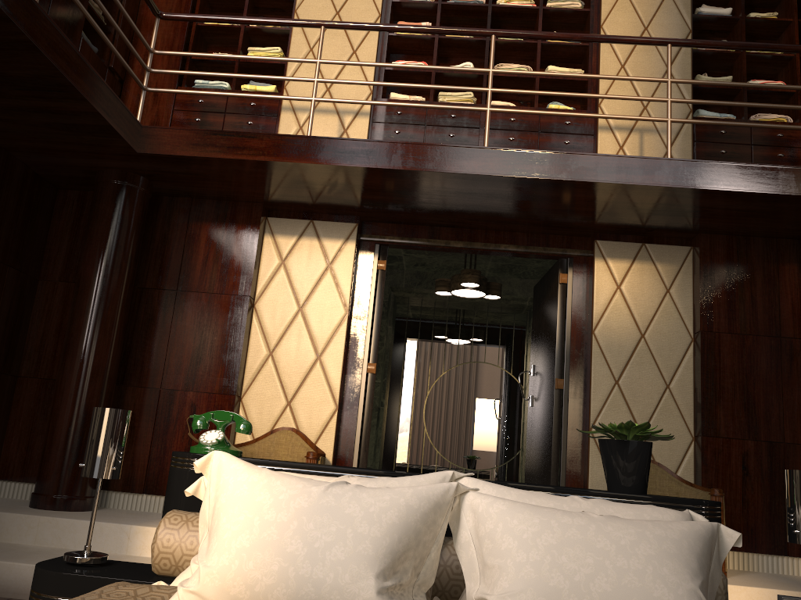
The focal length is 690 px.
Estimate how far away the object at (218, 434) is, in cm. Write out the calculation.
Edge pixels: (189, 427), (252, 427)
Actual span: about 19.0 cm
Apparent span = 252 - 189 = 63 px
Depth = focal length * actual span / apparent span = 690 * 19.0 / 63 = 208.1 cm
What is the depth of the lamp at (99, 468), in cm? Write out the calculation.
Edge pixels: (110, 407), (84, 564)
Actual span: about 41.7 cm
Apparent span = sqrt((110 - 84)^2 + (564 - 407)^2) = 159 px
Depth = focal length * actual span / apparent span = 690 * 41.7 / 159 = 181.0 cm
